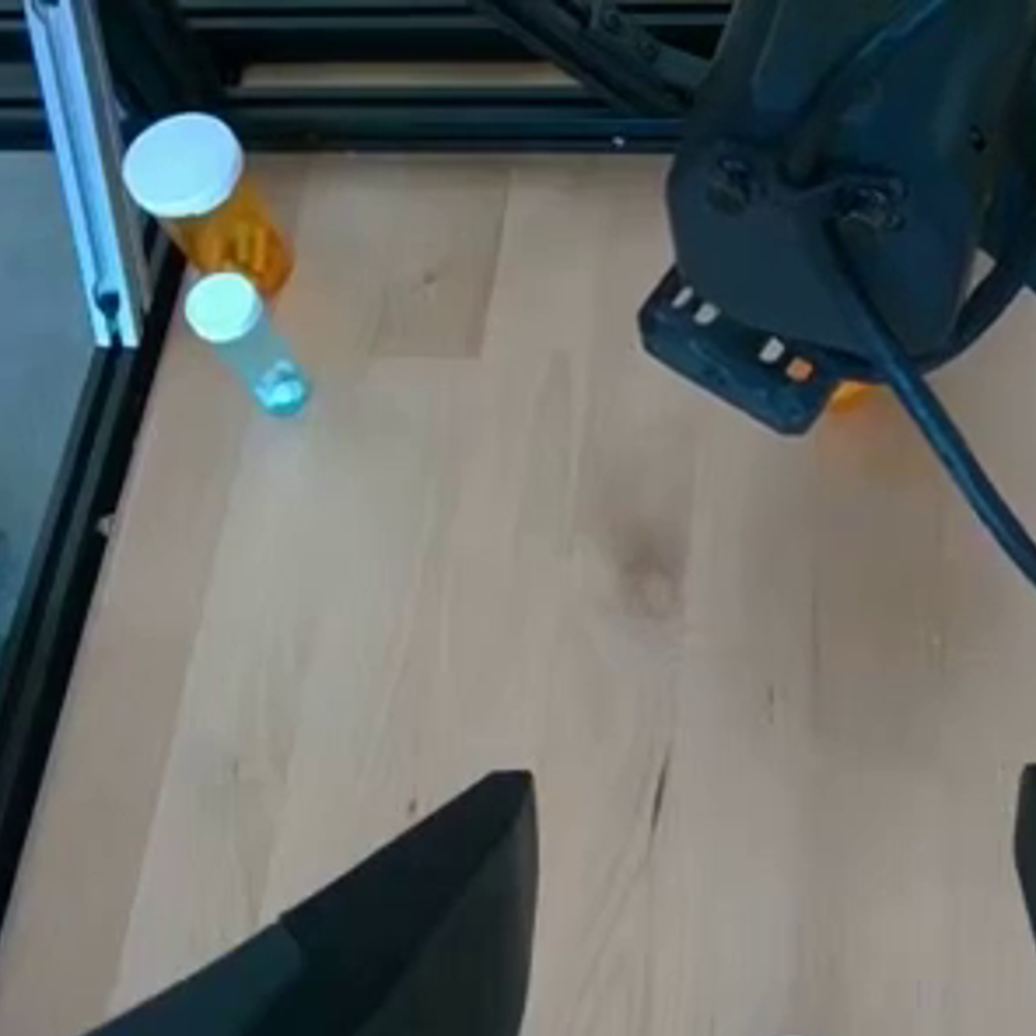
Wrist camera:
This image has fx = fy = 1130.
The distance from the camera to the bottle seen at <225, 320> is 41.6 cm.
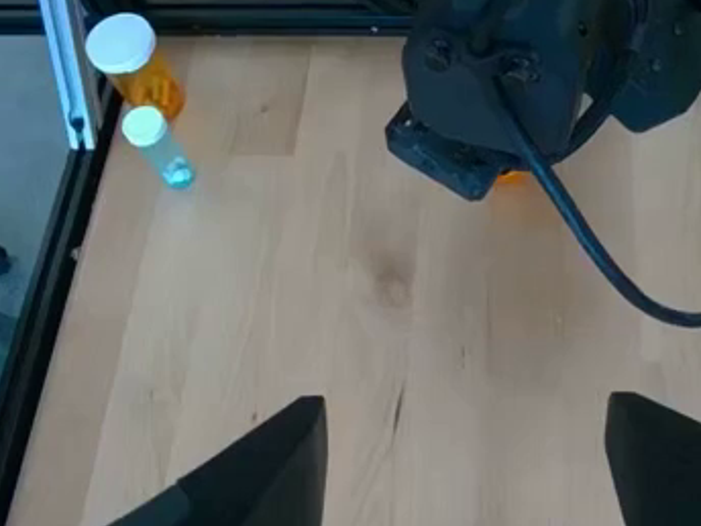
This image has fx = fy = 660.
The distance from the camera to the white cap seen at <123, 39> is 43.5 cm.
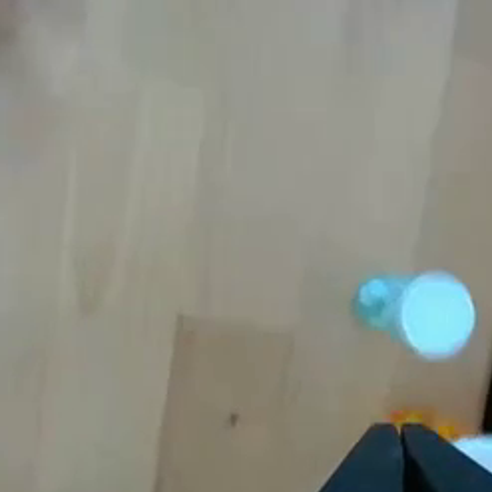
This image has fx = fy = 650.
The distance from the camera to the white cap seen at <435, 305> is 21.7 cm.
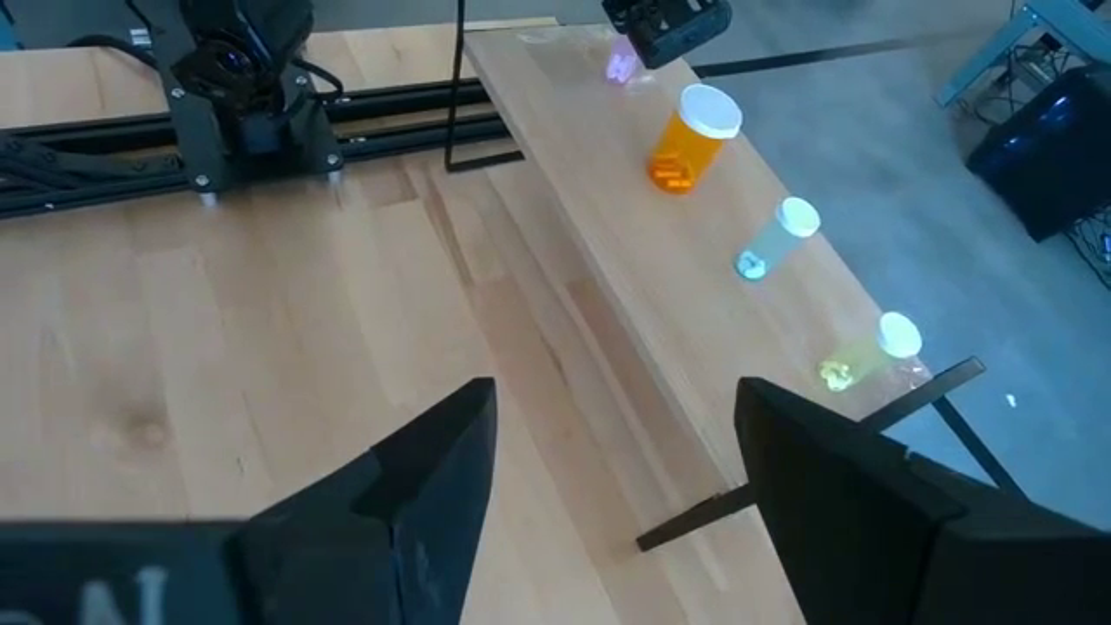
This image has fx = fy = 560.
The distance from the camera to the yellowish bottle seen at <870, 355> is 33.5 cm.
